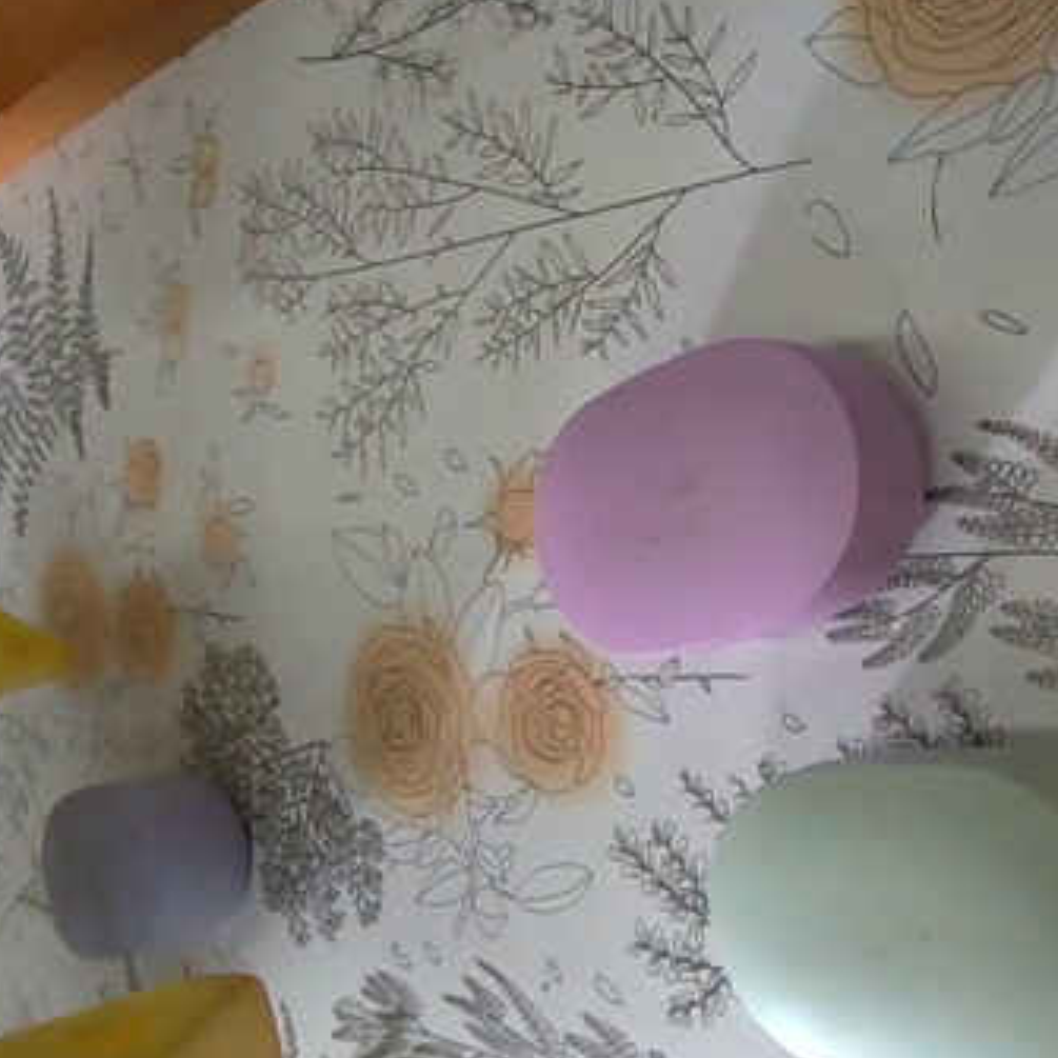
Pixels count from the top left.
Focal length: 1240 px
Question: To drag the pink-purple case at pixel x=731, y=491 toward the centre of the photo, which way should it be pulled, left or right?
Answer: Left.

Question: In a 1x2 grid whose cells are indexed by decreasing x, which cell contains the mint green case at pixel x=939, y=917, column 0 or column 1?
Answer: Column 0.

